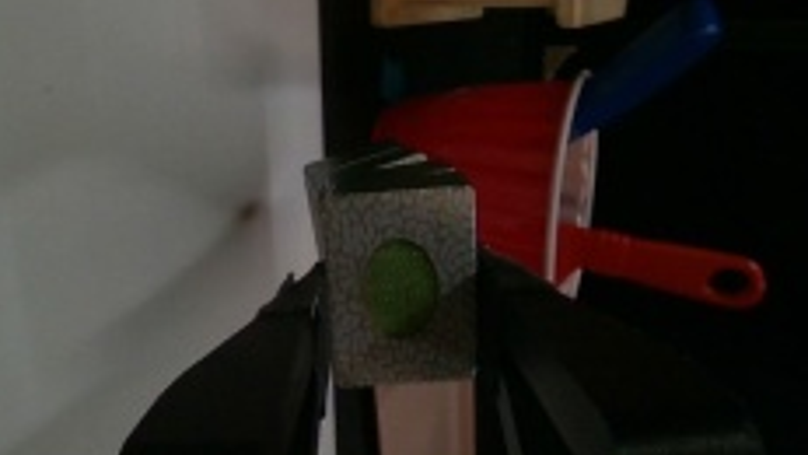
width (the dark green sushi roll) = 1.8 cm
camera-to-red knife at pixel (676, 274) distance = 28.9 cm
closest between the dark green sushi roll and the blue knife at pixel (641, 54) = The dark green sushi roll
